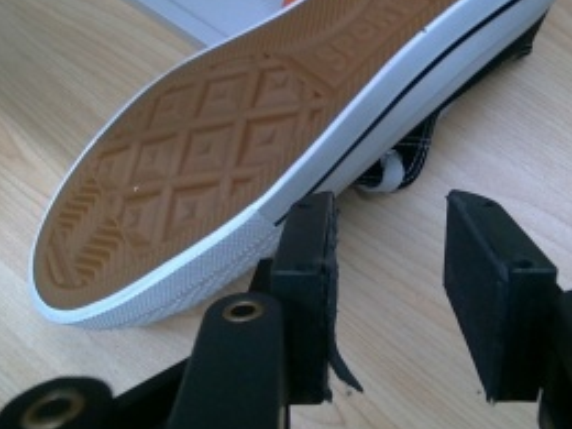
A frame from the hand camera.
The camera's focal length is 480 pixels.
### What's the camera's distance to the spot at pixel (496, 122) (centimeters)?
22.1 centimeters

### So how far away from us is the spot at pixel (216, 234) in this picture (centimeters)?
15.1 centimeters

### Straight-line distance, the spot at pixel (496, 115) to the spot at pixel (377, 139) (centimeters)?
9.7 centimeters

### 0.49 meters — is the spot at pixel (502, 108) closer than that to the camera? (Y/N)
Y

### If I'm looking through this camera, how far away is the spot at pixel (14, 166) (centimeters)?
24.6 centimeters

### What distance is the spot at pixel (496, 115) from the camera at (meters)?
0.222 meters

